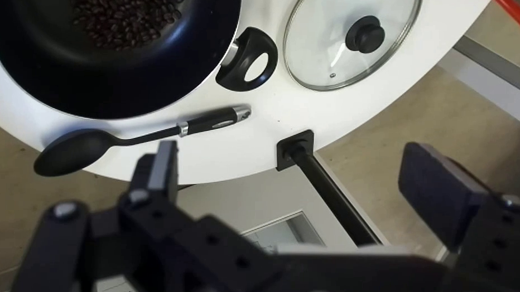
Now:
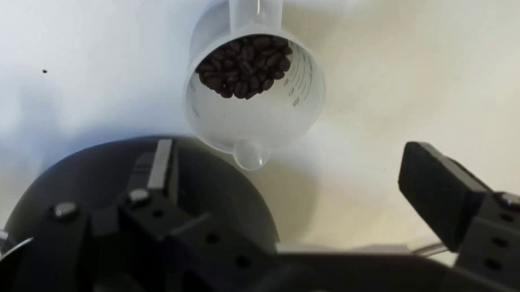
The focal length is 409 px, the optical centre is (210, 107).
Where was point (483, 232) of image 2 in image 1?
on the gripper
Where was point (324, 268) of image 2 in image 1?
on the gripper
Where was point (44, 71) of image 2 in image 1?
out of view
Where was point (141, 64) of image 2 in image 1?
out of view
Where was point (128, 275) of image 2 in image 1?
on the gripper
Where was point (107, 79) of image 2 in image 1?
out of view
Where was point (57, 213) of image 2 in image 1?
on the gripper
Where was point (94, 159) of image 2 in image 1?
out of view
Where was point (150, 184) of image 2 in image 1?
on the gripper
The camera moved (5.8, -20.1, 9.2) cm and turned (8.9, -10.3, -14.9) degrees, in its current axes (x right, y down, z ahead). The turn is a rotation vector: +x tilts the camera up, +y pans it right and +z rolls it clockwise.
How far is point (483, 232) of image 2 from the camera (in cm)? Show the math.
In image 1: it moves with the camera, so can't triangulate
Depth by eye: about 9.5 cm
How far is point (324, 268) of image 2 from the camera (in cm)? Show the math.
In image 1: it moves with the camera, so can't triangulate
Depth by eye: about 9.1 cm
